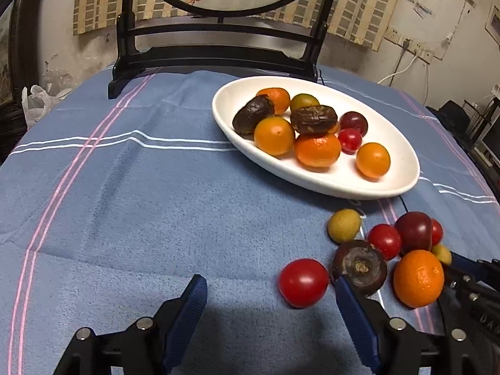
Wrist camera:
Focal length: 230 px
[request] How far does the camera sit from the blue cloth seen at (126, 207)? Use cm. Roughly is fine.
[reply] 15
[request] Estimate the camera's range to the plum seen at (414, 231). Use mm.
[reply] 160
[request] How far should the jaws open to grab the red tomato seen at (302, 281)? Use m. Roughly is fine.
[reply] 0.03
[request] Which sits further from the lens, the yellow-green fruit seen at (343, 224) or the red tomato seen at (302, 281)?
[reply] yellow-green fruit
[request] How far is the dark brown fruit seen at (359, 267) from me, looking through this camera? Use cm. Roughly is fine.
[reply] 14
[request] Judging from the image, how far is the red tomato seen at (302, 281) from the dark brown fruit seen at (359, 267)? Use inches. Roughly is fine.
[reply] 2
